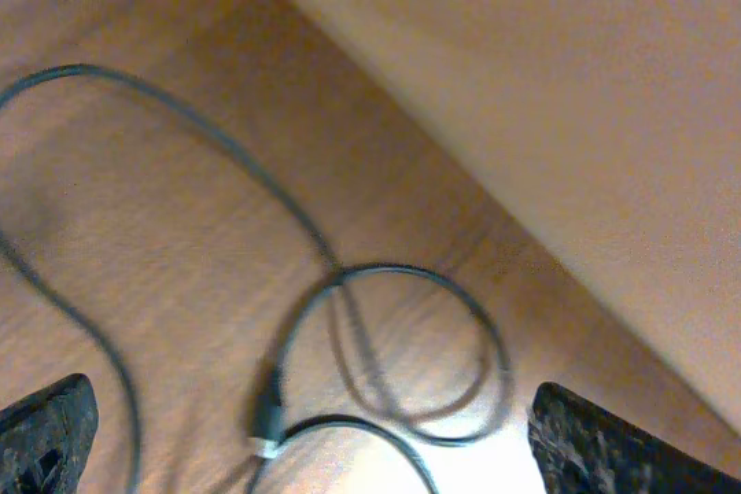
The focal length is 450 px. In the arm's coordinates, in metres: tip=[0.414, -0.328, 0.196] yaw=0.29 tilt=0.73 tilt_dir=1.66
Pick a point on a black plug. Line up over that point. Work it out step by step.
Black plug: pixel (268, 427)
Spot straight below the gripper: (261, 386)
Offset right in the image ~ 0.004 m
Offset up in the image ~ -0.024 m
Image right, in the arm's axes = (cos(yaw), sin(yaw)) = (cos(0.29), sin(0.29)) = (0.958, 0.286)
Image up, in the arm's axes = (-sin(yaw), cos(yaw)) = (-0.286, 0.958)
Move = offset right * image right + offset up * image up = 0.004 * (0.958, 0.286) + (-0.024) * (-0.286, 0.958) = (0.011, -0.022) m
Goal = tip + move = (0.414, -0.328) + (0.011, -0.022) = (0.425, -0.350) m
Length of the move = sqrt(0.011**2 + (-0.022)**2) = 0.025 m
Lined up before the move (within 0.02 m)? 0.025 >= 0.02, so no
